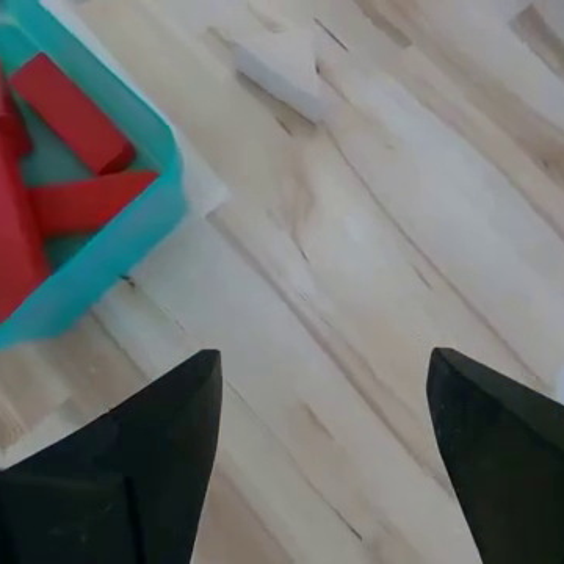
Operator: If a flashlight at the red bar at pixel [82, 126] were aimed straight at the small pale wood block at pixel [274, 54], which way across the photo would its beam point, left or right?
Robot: right
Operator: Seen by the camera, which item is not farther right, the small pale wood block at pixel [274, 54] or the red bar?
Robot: the red bar
